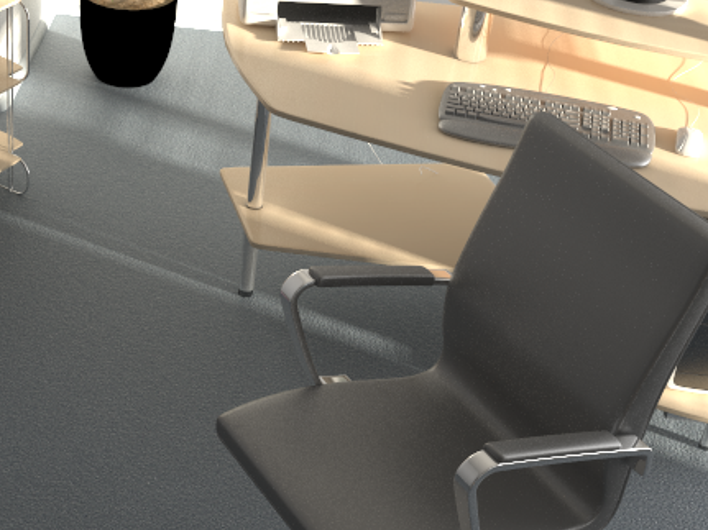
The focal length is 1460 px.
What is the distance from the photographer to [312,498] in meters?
2.51

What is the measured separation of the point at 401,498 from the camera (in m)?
2.54

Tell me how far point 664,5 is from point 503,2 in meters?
0.39

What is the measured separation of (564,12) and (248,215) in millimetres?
923

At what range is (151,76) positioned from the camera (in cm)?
490

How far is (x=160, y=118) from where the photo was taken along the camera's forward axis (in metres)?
4.74

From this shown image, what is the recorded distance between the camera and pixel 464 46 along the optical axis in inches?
142

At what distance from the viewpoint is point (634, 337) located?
2490mm

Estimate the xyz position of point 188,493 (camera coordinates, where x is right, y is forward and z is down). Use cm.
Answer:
(-37, 327, 52)

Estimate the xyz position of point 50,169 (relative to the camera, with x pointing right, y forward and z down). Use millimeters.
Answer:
(-926, 4382, -292)

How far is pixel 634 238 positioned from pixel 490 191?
152 centimetres

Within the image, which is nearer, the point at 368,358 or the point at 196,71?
the point at 368,358

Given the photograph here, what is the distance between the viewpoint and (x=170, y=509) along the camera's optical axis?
10.5 feet

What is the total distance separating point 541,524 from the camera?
102 inches

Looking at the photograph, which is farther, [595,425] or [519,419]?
[519,419]

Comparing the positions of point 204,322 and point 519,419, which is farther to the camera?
point 204,322

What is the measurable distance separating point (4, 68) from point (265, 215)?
3.06 feet

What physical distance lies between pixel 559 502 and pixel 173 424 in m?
1.13

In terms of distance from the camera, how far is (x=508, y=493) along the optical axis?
2652mm

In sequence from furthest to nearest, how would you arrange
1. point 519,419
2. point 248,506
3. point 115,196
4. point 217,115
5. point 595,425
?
point 217,115
point 115,196
point 248,506
point 519,419
point 595,425

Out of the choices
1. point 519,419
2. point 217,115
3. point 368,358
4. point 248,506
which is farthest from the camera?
point 217,115

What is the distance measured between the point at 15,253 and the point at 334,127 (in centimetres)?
118

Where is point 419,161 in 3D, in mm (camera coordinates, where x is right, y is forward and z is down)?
(205, 4699, -329)
